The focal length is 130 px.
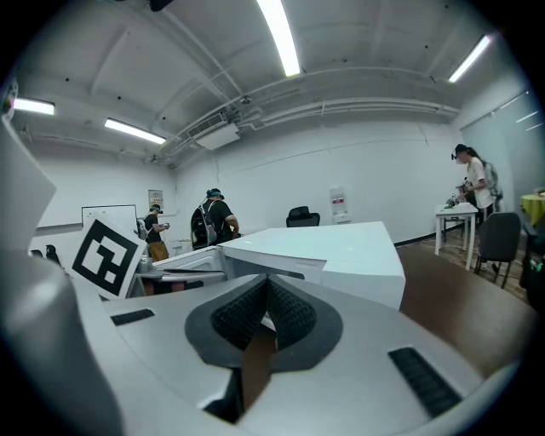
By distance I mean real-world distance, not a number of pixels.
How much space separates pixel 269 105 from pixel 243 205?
2.214m

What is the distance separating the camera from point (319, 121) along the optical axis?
2.238 m

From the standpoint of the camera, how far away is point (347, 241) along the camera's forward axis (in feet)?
0.752

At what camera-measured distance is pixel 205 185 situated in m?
3.169

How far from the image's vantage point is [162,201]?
121.65 inches

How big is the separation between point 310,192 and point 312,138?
3.658 feet

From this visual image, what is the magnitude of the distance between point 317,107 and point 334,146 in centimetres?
80.0

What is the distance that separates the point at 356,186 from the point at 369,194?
11.47 inches

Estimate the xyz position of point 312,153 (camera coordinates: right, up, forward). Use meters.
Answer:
(0.818, 1.204, 2.335)

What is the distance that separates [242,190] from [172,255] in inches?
113.38

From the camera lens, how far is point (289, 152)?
8.137ft

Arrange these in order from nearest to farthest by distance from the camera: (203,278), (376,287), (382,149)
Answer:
(376,287), (203,278), (382,149)

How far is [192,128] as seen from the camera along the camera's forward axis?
2052 millimetres

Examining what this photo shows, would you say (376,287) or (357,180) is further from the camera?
(357,180)

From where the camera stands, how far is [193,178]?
330.2cm

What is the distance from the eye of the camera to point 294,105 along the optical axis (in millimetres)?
2054

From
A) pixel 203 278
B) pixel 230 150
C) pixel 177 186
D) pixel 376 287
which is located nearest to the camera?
pixel 376 287

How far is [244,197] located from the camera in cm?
283.3

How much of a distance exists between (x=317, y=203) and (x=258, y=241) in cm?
220.2

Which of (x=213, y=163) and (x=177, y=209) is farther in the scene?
(x=177, y=209)

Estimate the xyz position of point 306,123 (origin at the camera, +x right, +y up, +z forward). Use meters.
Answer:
(0.749, 1.933, 2.329)

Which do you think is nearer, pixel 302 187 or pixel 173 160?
pixel 302 187

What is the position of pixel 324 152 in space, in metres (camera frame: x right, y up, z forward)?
(1.040, 1.223, 2.259)
